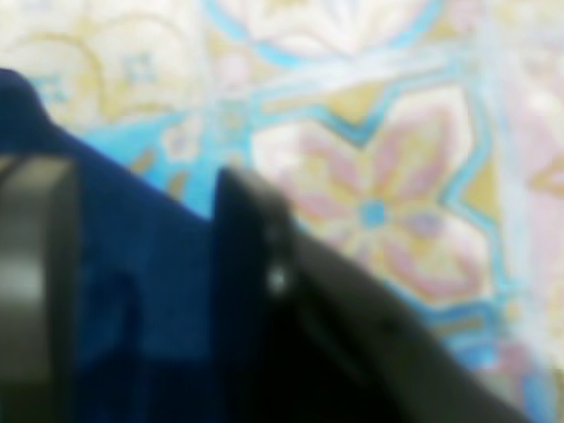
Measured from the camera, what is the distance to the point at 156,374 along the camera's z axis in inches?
8.46

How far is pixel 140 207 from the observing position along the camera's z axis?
0.716 feet

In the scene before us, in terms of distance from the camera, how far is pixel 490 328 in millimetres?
239

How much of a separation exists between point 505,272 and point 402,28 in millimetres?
81

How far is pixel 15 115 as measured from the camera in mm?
212

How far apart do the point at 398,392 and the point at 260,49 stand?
170 mm

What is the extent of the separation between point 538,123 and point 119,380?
15.1 centimetres

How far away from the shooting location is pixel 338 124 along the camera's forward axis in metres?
0.233

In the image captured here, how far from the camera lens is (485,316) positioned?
9.42 inches

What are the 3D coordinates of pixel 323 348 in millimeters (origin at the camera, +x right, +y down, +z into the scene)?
(4, 16, 85)

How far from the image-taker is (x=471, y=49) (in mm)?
241

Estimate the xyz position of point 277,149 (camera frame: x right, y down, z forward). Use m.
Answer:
(-0.003, -0.019, 0.229)

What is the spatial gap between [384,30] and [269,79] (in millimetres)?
38

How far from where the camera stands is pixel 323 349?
0.279 feet

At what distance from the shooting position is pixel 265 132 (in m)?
0.229

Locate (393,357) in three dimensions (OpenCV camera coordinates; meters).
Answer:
(0.011, 0.016, 0.080)

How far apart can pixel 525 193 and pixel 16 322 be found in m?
0.192
